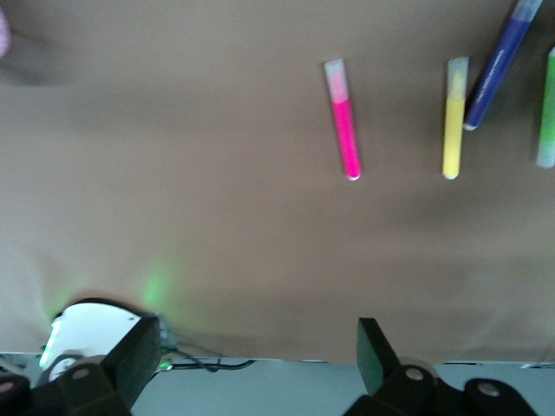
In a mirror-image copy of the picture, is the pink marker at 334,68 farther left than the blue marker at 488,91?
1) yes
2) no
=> 2
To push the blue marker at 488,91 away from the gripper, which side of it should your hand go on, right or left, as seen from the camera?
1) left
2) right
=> 1
